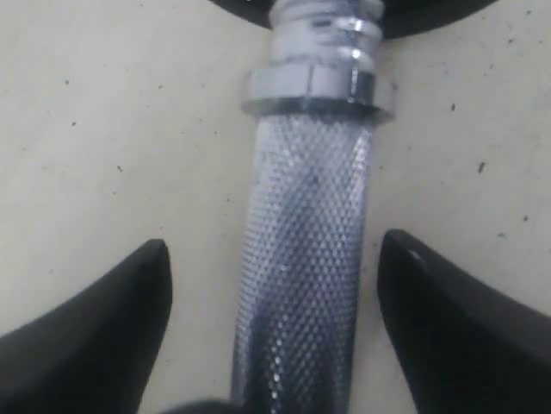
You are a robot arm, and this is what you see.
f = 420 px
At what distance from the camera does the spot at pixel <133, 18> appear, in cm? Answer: about 16.5 cm
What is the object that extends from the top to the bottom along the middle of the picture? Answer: A metal dumbbell handle
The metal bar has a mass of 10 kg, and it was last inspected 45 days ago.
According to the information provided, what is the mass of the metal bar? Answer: 10 kg
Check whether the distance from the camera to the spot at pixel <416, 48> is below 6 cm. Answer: nope
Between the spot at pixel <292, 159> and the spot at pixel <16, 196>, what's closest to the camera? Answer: the spot at pixel <292, 159>
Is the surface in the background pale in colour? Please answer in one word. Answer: Yes
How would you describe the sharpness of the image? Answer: Somewhat soft and blurry
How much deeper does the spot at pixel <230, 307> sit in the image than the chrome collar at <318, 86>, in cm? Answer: about 6.8 cm
